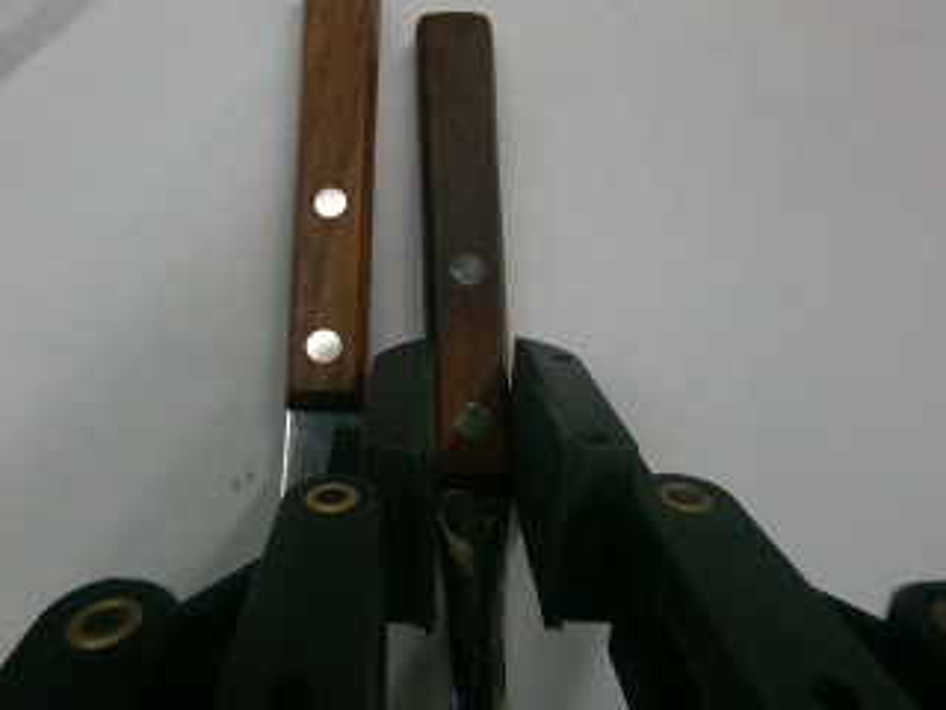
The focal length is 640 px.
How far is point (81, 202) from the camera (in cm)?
12.3
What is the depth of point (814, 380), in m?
0.111
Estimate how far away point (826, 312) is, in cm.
11.6
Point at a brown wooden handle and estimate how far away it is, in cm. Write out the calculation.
Pixel: (329, 323)
Edges: (295, 202), (369, 205)
Size in pixels = sqrt((369 - 295)**2 + (205 - 202)**2) = 74 px
True size ~ 1.3 cm
Depth = focal length * true size / size in pixels = 640 * 1.3 / 74 = 11.2 cm
